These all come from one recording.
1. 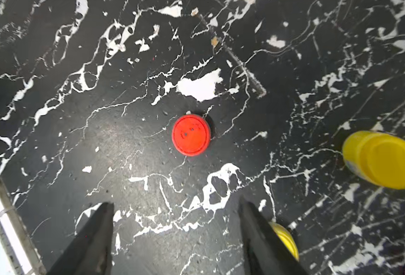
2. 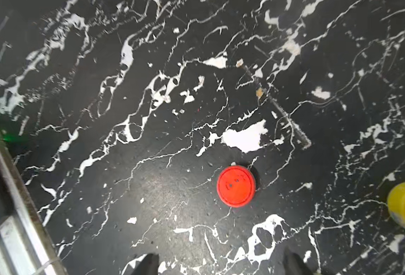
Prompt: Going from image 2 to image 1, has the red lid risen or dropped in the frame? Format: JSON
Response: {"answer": "risen"}

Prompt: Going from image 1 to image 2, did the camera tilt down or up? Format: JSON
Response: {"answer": "up"}

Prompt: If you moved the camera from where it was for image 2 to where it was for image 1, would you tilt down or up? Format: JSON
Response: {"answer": "down"}

